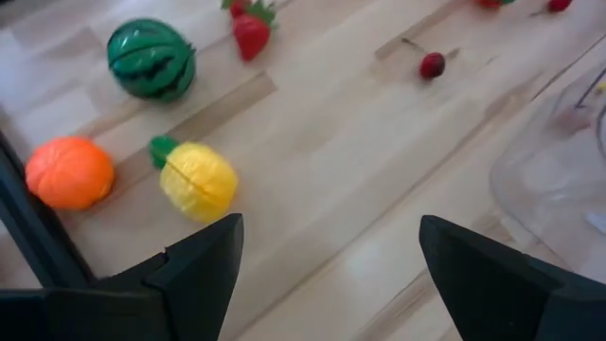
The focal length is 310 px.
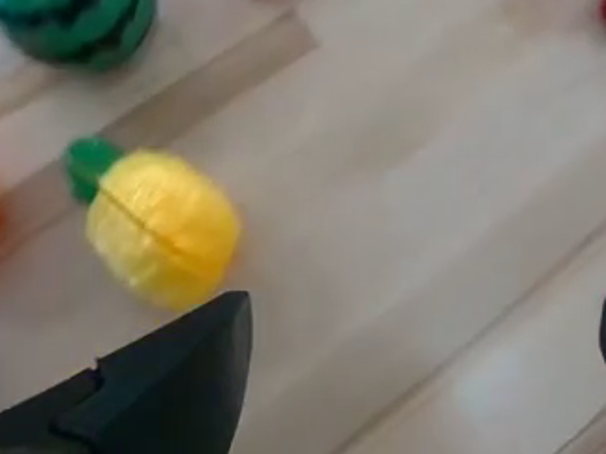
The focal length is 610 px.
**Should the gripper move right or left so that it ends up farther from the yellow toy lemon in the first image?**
Right.

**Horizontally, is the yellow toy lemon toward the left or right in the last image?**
Left.

